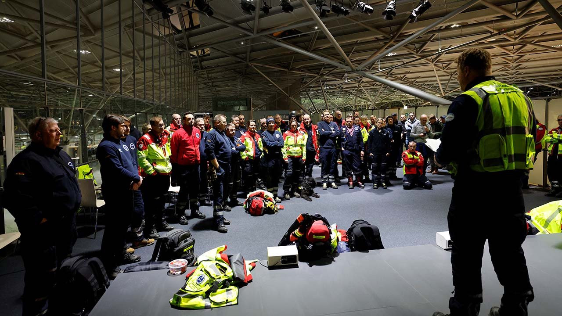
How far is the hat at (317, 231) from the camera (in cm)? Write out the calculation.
Edge pixels: (306, 236), (330, 236)
Physical size ≈ 25.7 cm
Size in pixels = 330 - 306 = 24 px
Focal length ≈ 290 px
Distance from the camera = focal length × physical size / size in pixels = 290 × 25.7 / 24 = 310.5 cm
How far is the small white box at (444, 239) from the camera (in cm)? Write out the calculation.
Edge pixels: (444, 231), (444, 250)
Physical size ≈ 21.4 cm
Size in pixels = 250 - 231 = 19 px
Distance from the camera = focal length × physical size / size in pixels = 290 × 21.4 / 19 = 326.6 cm
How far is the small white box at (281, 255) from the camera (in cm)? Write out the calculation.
Edge pixels: (267, 257), (298, 257)
Physical size ≈ 32.0 cm
Size in pixels = 298 - 267 = 31 px
Distance from the camera = focal length × physical size / size in pixels = 290 × 32.0 / 31 = 299.4 cm
